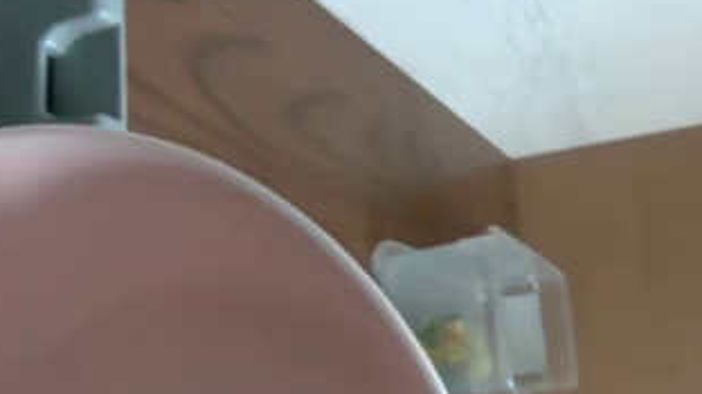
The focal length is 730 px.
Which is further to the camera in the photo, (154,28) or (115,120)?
(154,28)

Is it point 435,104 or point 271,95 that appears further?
point 435,104

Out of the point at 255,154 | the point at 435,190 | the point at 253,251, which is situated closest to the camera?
the point at 253,251

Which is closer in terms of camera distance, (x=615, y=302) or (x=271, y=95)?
(x=271, y=95)

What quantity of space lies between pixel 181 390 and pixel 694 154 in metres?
1.08

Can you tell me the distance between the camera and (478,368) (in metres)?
0.70

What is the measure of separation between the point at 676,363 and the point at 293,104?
2.544ft

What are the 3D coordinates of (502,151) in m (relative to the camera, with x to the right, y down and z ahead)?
(0.234, -0.069, 1.109)

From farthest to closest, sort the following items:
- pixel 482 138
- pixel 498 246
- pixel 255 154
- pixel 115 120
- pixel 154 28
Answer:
pixel 482 138 → pixel 498 246 → pixel 255 154 → pixel 154 28 → pixel 115 120

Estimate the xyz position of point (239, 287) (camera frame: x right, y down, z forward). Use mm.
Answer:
(-18, 15, 128)

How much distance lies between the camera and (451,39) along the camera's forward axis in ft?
2.27

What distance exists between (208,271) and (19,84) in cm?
12.8

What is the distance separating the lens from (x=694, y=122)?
105.1 centimetres

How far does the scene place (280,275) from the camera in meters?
0.12

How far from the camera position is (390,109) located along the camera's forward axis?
2.316 ft

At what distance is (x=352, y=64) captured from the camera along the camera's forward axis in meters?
0.64

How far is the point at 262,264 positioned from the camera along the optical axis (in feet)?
0.41

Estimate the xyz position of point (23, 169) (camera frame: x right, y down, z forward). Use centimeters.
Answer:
(-5.2, -0.4, 12.8)

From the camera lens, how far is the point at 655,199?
3.495 ft

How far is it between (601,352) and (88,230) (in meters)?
1.05

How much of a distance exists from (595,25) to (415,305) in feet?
1.05

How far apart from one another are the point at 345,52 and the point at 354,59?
1.5cm

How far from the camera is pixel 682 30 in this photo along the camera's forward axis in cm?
70.8
